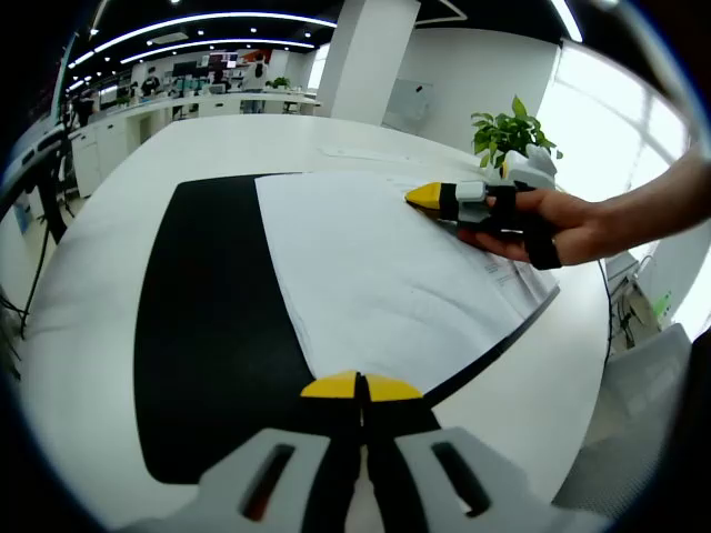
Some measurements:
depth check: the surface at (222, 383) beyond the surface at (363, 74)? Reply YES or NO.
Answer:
NO
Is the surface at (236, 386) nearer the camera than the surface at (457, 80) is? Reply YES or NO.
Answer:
YES
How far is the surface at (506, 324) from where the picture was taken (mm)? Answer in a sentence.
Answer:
The surface at (506, 324) sits 171 mm from the camera.
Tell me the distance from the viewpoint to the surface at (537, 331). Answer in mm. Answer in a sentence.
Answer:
The z-distance from the camera to the surface at (537, 331) is 191 mm.
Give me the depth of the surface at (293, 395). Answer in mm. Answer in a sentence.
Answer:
The surface at (293, 395) sits 107 mm from the camera.
